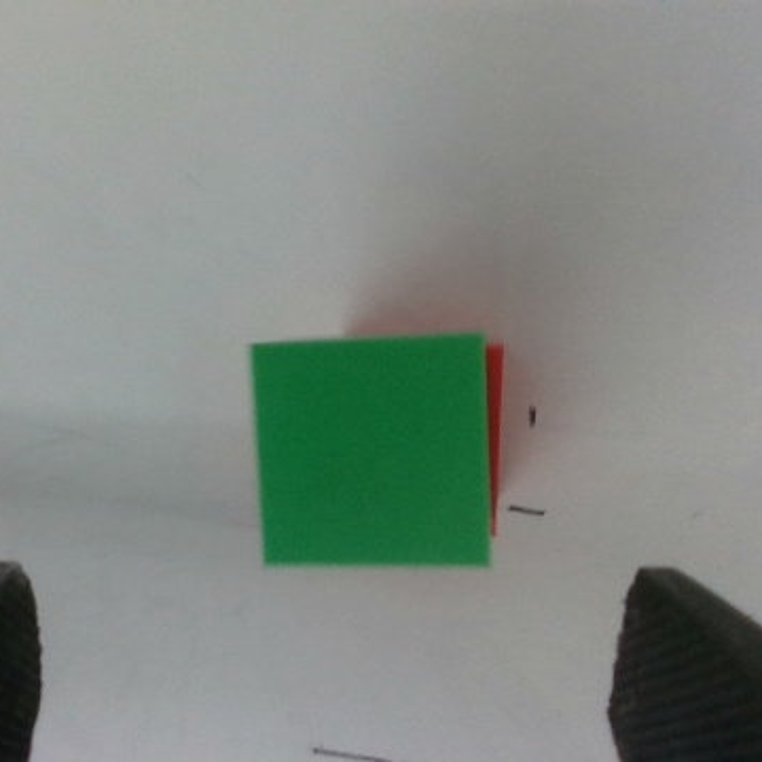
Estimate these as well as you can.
The gripper tips — how far from the green cube located at (373, 454)?
A: 5 centimetres B: 3 centimetres C: 10 centimetres
-> C
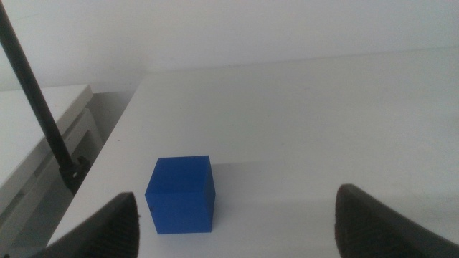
The gripper tips — how far from the thin dark rod?
A: 63 centimetres B: 22 centimetres C: 37 centimetres
-> C
